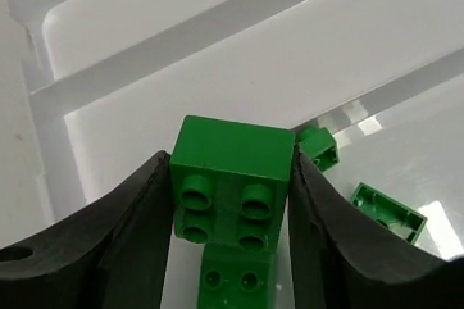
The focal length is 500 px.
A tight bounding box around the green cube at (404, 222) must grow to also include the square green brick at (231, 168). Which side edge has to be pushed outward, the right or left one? left
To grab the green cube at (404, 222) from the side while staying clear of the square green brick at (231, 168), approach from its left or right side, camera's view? right
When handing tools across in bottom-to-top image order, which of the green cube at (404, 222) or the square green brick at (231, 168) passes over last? the square green brick
